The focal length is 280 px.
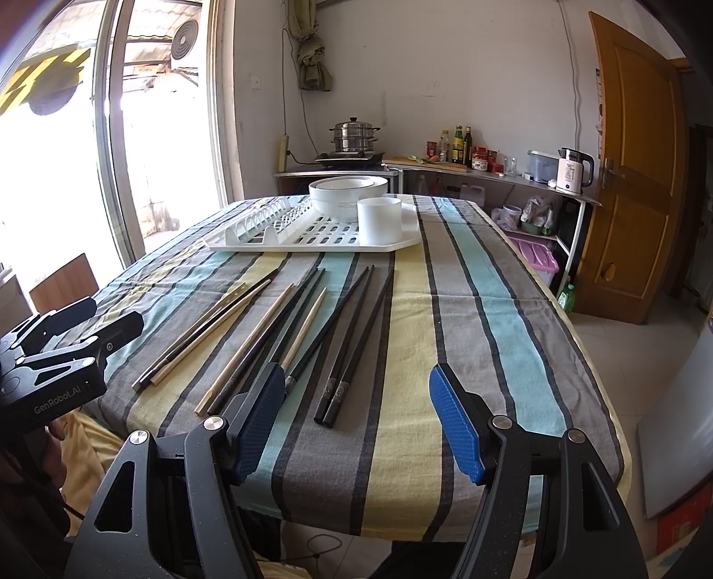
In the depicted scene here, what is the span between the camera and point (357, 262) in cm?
38.0

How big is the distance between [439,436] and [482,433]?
4.15 inches

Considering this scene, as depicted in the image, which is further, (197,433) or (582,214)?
(582,214)

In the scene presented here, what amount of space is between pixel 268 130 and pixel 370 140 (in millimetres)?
600

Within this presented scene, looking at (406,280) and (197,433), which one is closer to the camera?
(197,433)

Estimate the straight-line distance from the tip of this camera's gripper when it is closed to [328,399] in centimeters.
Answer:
7.6

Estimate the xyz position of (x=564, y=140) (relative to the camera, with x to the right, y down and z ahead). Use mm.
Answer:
(1332, -1005, 1124)

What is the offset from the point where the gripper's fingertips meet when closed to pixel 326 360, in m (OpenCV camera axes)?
(-0.025, 0.016, 0.099)

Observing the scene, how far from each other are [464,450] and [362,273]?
286 mm

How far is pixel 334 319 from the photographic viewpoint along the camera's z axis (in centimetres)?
27.1

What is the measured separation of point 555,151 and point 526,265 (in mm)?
1566

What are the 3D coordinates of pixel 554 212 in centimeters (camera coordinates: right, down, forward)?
(123.5, -53.3, 130.4)

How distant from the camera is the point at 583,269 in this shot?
118.1cm

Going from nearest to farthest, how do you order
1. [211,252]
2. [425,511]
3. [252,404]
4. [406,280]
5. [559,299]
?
[252,404] < [425,511] < [406,280] < [211,252] < [559,299]

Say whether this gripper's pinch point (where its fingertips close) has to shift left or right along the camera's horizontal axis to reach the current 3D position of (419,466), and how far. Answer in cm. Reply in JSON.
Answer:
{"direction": "right", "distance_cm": 3.9}

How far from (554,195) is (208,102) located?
6.549 ft

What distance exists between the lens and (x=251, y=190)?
135.2 cm

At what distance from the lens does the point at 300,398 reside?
0.20m

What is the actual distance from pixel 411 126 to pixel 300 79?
832 millimetres

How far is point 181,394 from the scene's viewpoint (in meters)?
0.19

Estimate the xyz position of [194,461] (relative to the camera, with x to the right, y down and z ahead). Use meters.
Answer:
(-0.043, 0.044, 0.055)

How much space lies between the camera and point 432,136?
1.48 meters

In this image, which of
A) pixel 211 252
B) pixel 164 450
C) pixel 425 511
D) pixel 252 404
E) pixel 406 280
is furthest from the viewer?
pixel 211 252

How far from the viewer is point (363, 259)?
38.6 centimetres

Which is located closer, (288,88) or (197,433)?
(197,433)

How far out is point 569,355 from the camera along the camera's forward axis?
20.7 cm

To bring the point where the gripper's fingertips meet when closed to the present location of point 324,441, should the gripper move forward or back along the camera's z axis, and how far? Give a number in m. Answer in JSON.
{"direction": "forward", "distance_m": 0.034}
